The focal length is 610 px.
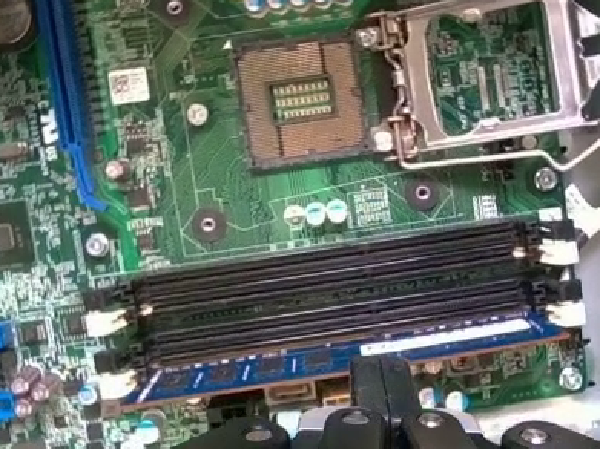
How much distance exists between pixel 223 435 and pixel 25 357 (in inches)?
5.48

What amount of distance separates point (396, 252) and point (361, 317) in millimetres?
26

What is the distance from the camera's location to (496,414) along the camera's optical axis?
22.4cm

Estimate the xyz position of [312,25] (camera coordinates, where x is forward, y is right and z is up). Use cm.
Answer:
(20.3, 0.4, 6.8)

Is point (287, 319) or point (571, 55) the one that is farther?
point (287, 319)

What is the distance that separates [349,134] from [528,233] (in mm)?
68

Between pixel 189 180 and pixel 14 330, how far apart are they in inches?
3.19

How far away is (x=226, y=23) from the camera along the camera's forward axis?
0.672ft

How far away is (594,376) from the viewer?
22.4cm

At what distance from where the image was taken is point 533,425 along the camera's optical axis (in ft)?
0.368

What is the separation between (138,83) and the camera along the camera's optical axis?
0.683 ft

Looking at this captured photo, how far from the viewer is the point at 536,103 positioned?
0.666 feet

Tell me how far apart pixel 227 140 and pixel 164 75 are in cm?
3.1

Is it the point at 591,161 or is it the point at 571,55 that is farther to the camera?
the point at 591,161

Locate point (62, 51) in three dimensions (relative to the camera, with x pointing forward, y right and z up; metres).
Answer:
(0.198, -0.077, 0.056)

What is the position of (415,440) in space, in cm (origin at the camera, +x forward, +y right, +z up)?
(11.0, 2.1, -3.9)

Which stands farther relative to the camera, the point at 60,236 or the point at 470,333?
the point at 60,236

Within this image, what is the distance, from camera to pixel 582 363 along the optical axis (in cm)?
21.4

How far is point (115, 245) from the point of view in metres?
0.215

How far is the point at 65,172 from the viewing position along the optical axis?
21.3 centimetres

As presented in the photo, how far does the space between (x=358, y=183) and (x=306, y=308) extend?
4.7cm
